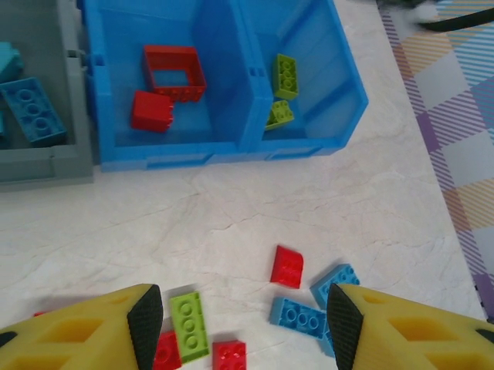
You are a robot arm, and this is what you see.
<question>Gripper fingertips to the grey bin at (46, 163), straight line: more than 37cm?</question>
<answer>no</answer>
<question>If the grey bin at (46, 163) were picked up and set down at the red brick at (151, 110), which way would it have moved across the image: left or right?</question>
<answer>right</answer>
